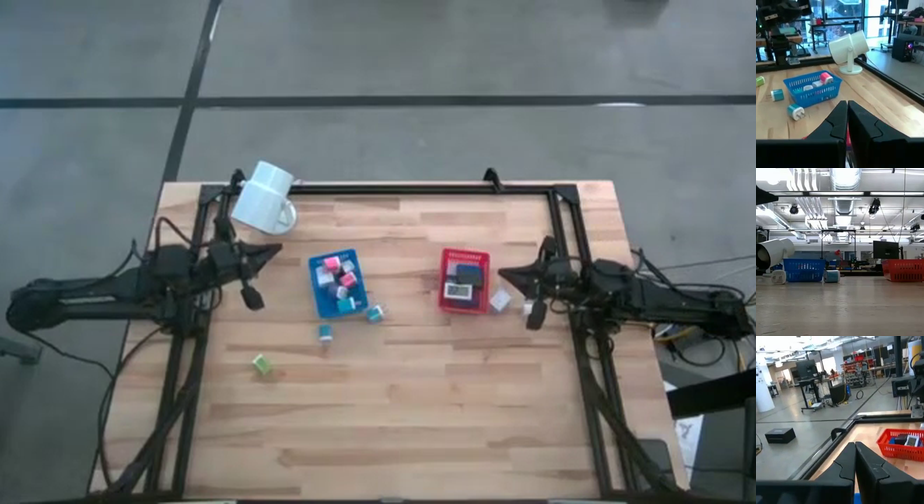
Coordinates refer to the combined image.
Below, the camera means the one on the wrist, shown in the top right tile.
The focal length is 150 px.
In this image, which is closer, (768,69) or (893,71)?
(768,69)

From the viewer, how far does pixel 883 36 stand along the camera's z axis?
15.701 ft

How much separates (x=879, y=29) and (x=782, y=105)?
476.1 cm

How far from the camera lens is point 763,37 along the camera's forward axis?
159.6 centimetres

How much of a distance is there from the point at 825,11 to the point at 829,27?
44.0cm

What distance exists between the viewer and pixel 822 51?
3.561 m

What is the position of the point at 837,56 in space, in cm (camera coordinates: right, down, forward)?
(-0.9, -11.4, 62.1)

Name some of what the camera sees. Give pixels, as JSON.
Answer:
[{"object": "blue tray", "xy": [813, 87]}]

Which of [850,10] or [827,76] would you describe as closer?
[827,76]

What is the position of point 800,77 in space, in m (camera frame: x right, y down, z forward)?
(-0.127, -0.020, 0.486)

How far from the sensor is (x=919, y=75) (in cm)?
267.3

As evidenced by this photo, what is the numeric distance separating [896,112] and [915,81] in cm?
234.0

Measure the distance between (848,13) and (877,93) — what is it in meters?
4.310

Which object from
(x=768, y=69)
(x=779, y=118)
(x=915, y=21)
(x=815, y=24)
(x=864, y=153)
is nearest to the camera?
(x=864, y=153)

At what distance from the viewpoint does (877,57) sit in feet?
12.111

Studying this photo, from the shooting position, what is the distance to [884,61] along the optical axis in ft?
11.124

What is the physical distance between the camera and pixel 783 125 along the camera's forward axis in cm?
36.1

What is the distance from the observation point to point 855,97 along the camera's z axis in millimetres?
478
